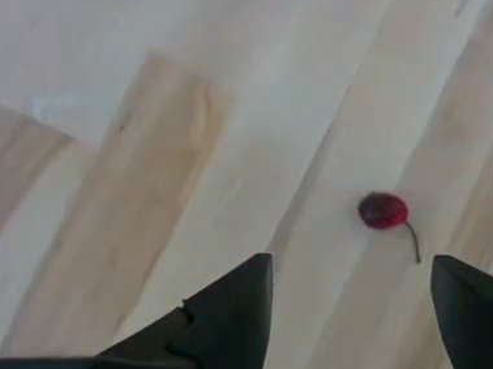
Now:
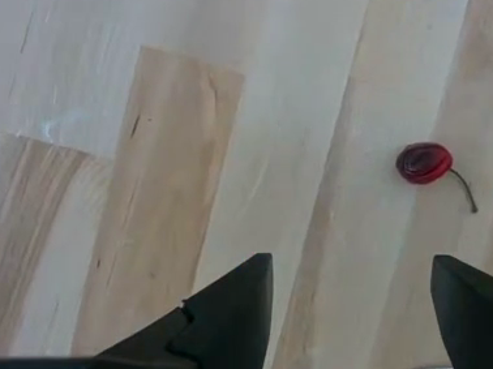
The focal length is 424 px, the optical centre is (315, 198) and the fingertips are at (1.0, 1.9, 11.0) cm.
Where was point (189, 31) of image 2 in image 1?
[195, 46]
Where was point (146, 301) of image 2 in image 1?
[98, 289]
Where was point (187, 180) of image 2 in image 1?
[165, 181]
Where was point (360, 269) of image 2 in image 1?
[306, 296]
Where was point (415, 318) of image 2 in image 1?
[345, 350]
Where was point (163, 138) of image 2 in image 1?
[150, 139]
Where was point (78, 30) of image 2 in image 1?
[90, 22]
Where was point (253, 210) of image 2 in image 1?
[220, 222]
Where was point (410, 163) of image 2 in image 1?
[371, 208]
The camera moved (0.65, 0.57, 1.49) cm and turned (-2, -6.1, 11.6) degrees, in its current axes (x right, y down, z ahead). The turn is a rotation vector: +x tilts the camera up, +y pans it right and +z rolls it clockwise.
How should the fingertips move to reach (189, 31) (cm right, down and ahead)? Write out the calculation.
In image 1: (195, 46)
Lens distortion: small
Without the rotation = (195, 46) rotated by (2, 6.1, -11.6) degrees = (212, 56)
Disparity in y = 56 − 31 = 25 px
Pixels from centre = 56 − 198 = -142 px
Depth = (focal length × move down − pixels from centre × move ahead) / disparity = (424 × 0.57 − (-142) × 1.49) / 25 = (241.68 − (-211.58)) / 25 = 453.26 / 25 = 18.1 cm
Right of the camera = (x − centre x) × depth / focal length = (189 − 315) × 18.1 / 424 = -5.4 cm
Down from the camera = (y − centre y) × depth / focal length = (31 − 198) × 18.1 / 424 = -7.1 cm
Offset = (right, down, depth) − fingertips = (-5.4, -7.1, 18.1) − (1.0, 1.9, 11.0) = (-6.4, -9.0, 7.1) cm
Is that point where the fingertips would close? no
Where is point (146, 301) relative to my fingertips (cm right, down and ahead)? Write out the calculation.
In image 1: (98, 289)
Lens distortion: small
Without the rotation = (98, 289) rotated by (2, 6.1, -11.6) degrees = (173, 305)
Disparity in x = 173 − 146 = 27 px
Pixels from centre = 173 − 315 = -142 px
Depth = (focal length × move right − pixels from centre × move ahead) / disparity = (424 × 0.65 − (-142) × 1.49) / 27 = (275.6 − (-211.58)) / 27 = 487.18 / 27 = 18.0 cm
Right of the camera = (x − centre x) × depth / focal length = (146 − 315) × 18.0 / 424 = -7.2 cm
Down from the camera = (y − centre y) × depth / focal length = (301 − 198) × 18.0 / 424 = 4.4 cm
Offset = (right, down, depth) − fingertips = (-7.2, 4.4, 18.0) − (1.0, 1.9, 11.0) = (-8.2, 2.5, 7.0) cm
Is that point where the fingertips would close? no
